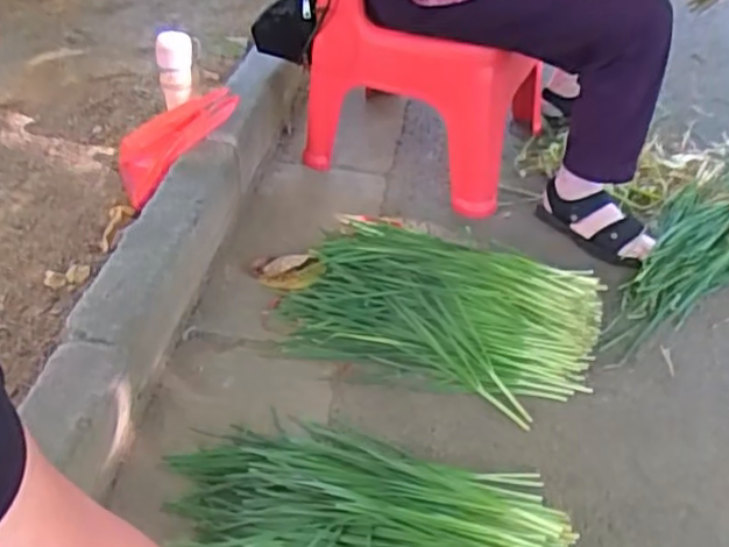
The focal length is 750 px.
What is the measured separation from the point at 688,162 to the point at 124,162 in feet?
3.681

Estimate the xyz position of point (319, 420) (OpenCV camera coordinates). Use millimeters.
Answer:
(-63, 207, 1057)

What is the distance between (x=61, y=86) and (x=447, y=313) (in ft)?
3.870

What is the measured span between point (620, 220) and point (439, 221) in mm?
320

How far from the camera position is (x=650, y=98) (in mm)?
1175

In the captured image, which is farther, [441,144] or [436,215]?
[441,144]

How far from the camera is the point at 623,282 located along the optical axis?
125.0 centimetres

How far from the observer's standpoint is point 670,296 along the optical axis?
1.225 m

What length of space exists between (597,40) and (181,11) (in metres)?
1.427

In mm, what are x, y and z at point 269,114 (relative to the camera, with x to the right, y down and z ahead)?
(-195, -326, 1546)

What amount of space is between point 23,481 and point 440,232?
3.651 feet

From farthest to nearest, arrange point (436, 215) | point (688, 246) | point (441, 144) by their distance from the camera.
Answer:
1. point (441, 144)
2. point (436, 215)
3. point (688, 246)

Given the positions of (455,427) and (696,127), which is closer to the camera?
(455,427)

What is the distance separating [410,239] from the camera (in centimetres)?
124.5

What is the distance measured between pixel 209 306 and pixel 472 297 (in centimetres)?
42.7

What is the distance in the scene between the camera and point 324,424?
1048 millimetres

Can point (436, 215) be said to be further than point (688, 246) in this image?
Yes

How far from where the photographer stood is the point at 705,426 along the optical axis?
105.2 cm

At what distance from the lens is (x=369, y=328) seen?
1153mm

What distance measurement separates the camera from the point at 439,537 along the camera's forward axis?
829 millimetres

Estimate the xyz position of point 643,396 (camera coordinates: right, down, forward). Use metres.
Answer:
(0.406, 0.179, 1.096)

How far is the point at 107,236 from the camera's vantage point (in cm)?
129.7

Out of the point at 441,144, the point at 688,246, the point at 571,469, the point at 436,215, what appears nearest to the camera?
the point at 571,469
